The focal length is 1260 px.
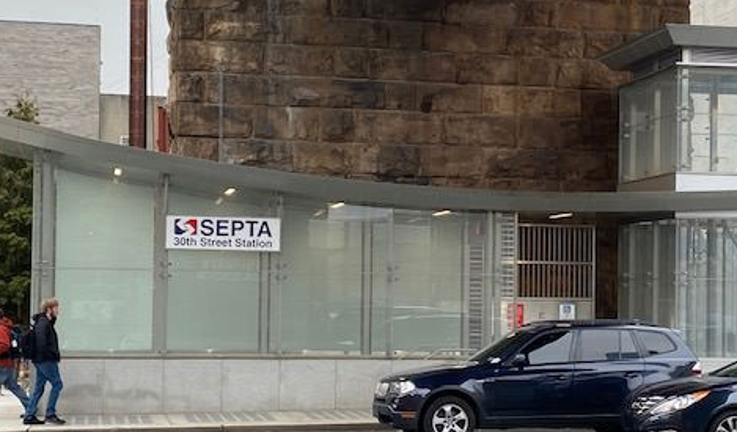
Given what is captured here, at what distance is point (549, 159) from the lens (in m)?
23.3

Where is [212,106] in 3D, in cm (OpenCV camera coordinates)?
(-270, -191, 2199)

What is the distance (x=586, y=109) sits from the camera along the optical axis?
23.5 m

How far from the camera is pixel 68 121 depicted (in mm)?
53564

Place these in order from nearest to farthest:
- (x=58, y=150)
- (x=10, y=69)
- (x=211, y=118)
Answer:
(x=58, y=150) → (x=211, y=118) → (x=10, y=69)

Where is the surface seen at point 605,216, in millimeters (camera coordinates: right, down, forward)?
(4235, -1, 22307)

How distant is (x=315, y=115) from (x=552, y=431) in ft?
25.0

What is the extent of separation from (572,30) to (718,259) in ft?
18.0

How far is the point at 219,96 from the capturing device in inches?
867

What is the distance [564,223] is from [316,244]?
5.01 m

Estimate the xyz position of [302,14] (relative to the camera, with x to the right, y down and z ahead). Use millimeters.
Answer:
(-1168, -3567, 22401)

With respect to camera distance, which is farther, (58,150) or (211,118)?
(211,118)

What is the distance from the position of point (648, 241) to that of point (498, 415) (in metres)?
7.55

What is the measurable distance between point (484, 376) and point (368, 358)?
4.86m

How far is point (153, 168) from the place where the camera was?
1880 centimetres

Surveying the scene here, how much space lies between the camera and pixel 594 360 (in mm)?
15786

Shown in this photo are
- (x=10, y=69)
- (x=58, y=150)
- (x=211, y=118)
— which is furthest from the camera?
(x=10, y=69)

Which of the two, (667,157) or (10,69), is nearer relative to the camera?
(667,157)

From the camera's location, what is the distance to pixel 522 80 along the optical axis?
2321 cm

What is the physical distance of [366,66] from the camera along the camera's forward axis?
74.0ft

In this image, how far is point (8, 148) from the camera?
63.4ft

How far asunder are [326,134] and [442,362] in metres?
4.86

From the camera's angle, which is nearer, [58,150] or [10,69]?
[58,150]
